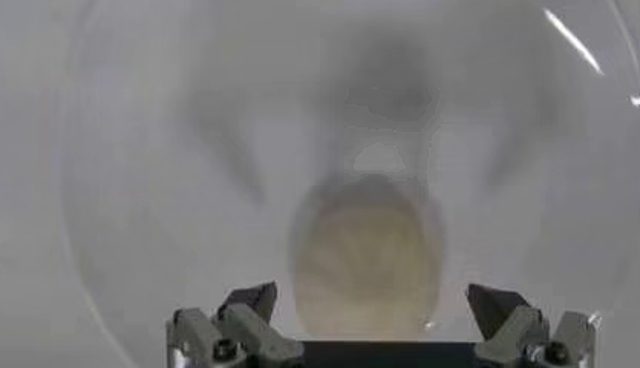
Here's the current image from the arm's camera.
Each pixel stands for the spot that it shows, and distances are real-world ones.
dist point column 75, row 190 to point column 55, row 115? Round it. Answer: Roughly 4 cm.
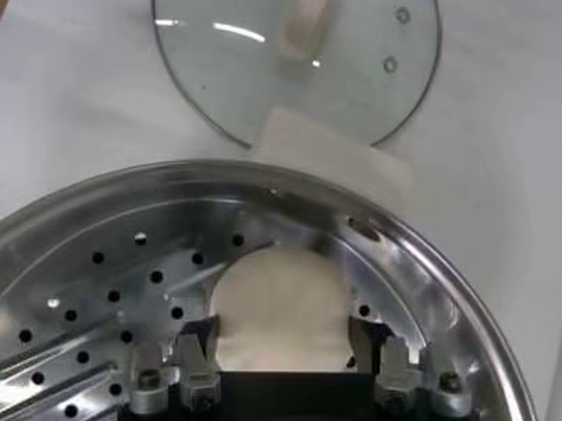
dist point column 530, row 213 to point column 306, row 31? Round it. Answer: Roughly 28 cm.
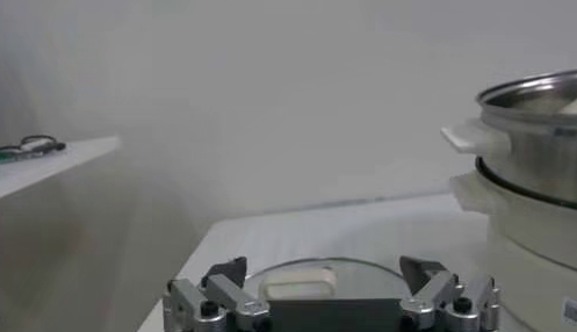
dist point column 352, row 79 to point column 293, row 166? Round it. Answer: Roughly 20 cm.
